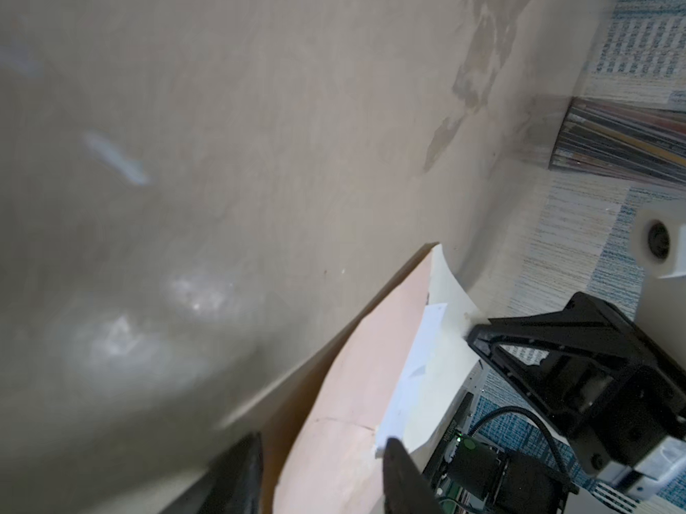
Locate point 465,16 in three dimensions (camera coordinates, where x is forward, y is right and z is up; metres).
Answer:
(0.119, 0.041, 0.075)

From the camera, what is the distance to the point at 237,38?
0.054 meters

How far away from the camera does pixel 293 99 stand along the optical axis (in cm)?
6.8

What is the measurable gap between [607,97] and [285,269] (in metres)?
0.677

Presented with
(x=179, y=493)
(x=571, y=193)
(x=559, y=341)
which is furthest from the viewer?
(x=571, y=193)

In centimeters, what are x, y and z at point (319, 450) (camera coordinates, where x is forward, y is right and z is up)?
(12.9, -0.9, -6.8)

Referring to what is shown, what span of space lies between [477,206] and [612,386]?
0.117m

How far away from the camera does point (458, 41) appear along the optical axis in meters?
0.121

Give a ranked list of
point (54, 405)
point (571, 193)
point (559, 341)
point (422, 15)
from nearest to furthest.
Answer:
point (54, 405) < point (422, 15) < point (559, 341) < point (571, 193)

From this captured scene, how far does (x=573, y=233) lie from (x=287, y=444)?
2.209ft

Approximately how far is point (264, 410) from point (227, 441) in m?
0.012

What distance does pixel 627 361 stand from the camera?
19.3 cm

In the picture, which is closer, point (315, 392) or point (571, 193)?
point (315, 392)

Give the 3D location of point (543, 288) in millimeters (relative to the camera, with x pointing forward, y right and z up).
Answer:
(678, 374, -55)

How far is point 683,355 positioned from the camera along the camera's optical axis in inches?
7.75

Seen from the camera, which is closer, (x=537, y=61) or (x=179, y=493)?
(x=179, y=493)

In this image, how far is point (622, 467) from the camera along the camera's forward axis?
0.194m

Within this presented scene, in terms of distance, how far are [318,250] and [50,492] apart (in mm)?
67

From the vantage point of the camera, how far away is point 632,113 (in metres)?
0.404

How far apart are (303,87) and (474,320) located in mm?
200

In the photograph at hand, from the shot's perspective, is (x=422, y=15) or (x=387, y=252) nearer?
(x=422, y=15)

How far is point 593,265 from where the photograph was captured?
626 millimetres

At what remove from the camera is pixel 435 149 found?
0.440 feet
